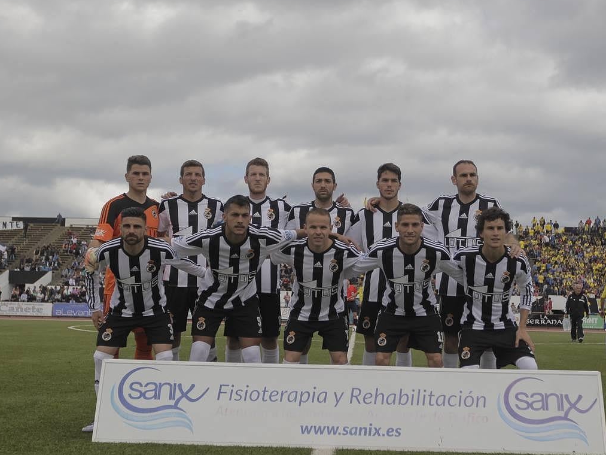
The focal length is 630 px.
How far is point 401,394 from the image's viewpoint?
4.60m

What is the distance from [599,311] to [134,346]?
2399 centimetres

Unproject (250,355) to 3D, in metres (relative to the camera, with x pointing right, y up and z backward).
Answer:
(-0.48, -1.17, -5.75)

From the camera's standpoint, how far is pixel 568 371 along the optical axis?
4.66 meters

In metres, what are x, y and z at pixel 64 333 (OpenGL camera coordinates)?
(-6.90, -3.06, -18.29)

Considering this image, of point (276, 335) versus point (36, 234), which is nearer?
point (276, 335)

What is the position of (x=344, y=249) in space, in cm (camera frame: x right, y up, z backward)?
(39, -21, -575)

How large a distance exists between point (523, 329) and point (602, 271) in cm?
3543

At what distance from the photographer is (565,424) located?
449cm

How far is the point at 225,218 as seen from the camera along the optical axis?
5.72 m

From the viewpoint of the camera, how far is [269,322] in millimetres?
6418

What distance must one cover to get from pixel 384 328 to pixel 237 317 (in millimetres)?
1362

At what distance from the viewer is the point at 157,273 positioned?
5520 mm

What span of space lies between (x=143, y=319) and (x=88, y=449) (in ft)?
4.08

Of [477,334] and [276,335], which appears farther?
[276,335]

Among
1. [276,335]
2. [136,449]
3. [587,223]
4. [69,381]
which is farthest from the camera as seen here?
[587,223]

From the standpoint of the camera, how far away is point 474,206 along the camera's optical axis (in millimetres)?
6403

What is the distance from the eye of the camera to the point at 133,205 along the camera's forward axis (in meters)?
6.18

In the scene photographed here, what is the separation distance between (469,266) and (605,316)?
29.7ft

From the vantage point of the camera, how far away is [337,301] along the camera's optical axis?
5835mm

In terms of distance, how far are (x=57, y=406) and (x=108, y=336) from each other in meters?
1.43

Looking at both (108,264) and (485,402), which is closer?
(485,402)

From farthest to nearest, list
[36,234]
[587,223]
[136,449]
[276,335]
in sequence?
1. [36,234]
2. [587,223]
3. [276,335]
4. [136,449]
